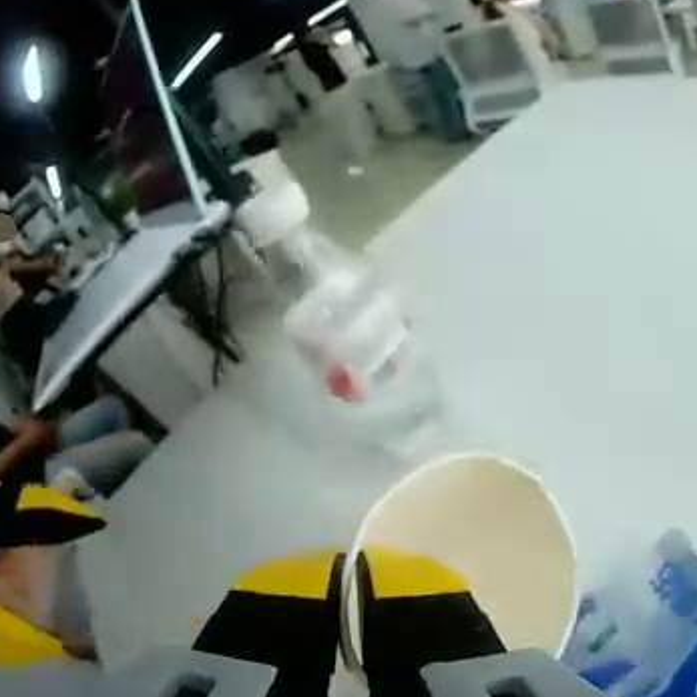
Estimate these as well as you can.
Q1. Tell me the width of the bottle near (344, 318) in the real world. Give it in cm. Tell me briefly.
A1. To fit around the bottle near (344, 318), the fingers should spread 5.4 centimetres.

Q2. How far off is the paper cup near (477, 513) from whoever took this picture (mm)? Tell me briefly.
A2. The distance between the lens and the paper cup near (477, 513) is 116 millimetres.

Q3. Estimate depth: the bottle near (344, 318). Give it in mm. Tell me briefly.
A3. In camera coordinates, the bottle near (344, 318) has a depth of 196 millimetres.

